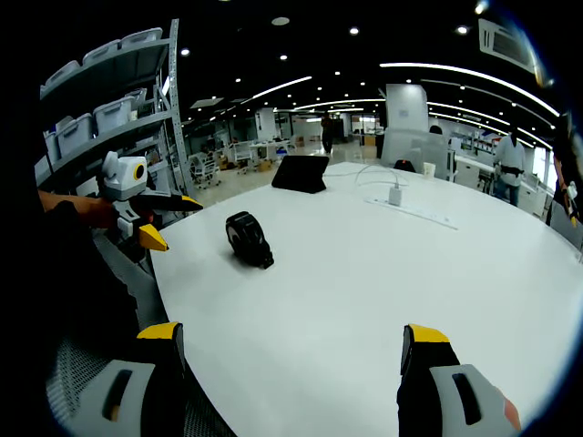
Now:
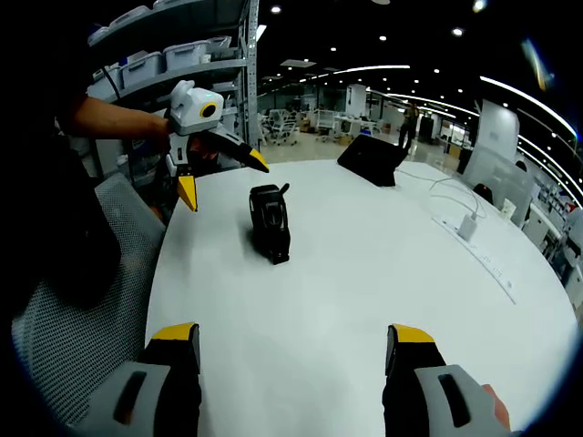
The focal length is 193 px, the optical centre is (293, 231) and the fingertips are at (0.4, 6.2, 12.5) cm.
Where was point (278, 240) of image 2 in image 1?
[261, 251]
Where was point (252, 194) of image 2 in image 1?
[230, 222]
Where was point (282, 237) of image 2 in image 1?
[263, 247]
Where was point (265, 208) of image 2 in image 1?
[246, 227]
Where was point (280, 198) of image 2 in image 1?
[252, 219]
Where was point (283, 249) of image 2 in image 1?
[267, 255]
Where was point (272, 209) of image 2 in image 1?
[252, 227]
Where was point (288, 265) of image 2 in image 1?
[275, 266]
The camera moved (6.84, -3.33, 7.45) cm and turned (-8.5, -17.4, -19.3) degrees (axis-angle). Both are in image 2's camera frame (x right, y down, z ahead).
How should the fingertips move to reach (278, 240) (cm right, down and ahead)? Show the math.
Match in image 1: (261, 251)
Lens distortion: small
Without the rotation = (261, 251) rotated by (8.5, 17.4, 19.3) degrees = (319, 221)
Shift in x = 319 - 278 = 41 px
Pixels from centre = 319 - 293 = 26 px
Depth = (focal length · move right - pixels from centre · move ahead) / shift = (193 · 6.84 - 26 · 7.45) / 41 = (1320.12 - 193.7) / 41 = 1126.42 / 41 = 27.5 cm
Right of the camera = (x - centre x) · depth / focal length = (278 - 293) · 27.5 / 193 = -2.1 cm
Down from the camera = (y - centre y) · depth / focal length = (240 - 231) · 27.5 / 193 = 1.3 cm
From the fingertips = (right, down, depth) - fingertips = (-2.1, 1.3, 27.5) - (0.4, 6.2, 12.5) = (-2.5, -4.9, 15.0) cm
If I closed now, would that point be between the fingertips? no
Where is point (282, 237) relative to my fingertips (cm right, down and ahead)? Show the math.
Match in image 1: (263, 247)
Lens distortion: small
Without the rotation = (263, 247) rotated by (8.5, 17.4, 19.3) degrees = (322, 218)
Shift in x = 322 - 282 = 40 px
Pixels from centre = 322 - 293 = 29 px
Depth = (focal length · move right - pixels from centre · move ahead) / shift = (193 · 6.84 - 29 · 7.45) / 40 = (1320.12 - 216.05) / 40 = 1104.07 / 40 = 27.6 cm
Right of the camera = (x - centre x) · depth / focal length = (282 - 293) · 27.6 / 193 = -1.6 cm
Down from the camera = (y - centre y) · depth / focal length = (237 - 231) · 27.6 / 193 = 0.9 cm
From the fingertips = (right, down, depth) - fingertips = (-1.6, 0.9, 27.6) - (0.4, 6.2, 12.5) = (-2.0, -5.3, 15.1) cm
If I closed now, would that point be between the fingertips? no
